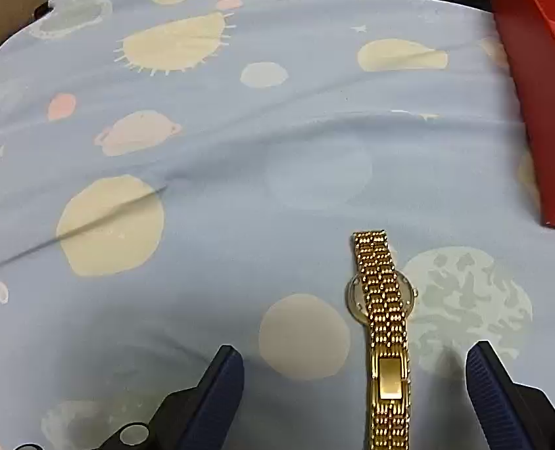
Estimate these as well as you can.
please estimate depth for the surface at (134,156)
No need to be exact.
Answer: 17 cm
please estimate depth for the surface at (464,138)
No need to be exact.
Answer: 17 cm
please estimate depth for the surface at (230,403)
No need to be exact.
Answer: 10 cm
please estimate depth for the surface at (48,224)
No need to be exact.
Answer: 15 cm
